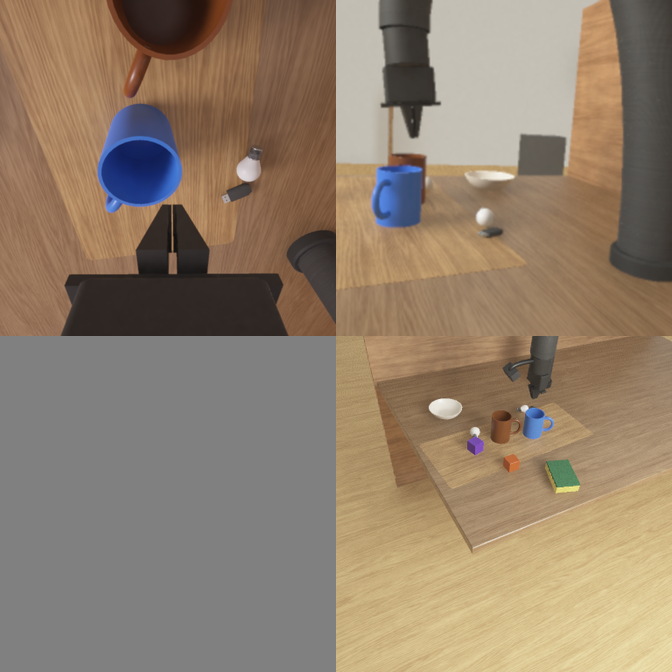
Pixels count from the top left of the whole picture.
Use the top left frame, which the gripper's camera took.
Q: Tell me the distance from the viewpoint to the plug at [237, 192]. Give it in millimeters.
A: 298 mm
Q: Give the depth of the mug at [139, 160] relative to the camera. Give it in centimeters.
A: 26.0 cm
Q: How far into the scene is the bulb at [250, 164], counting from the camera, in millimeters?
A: 259 mm
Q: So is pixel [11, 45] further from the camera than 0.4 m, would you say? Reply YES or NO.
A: NO
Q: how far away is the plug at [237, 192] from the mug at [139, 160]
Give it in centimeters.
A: 13.6 cm
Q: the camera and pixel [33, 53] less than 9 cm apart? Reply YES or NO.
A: NO
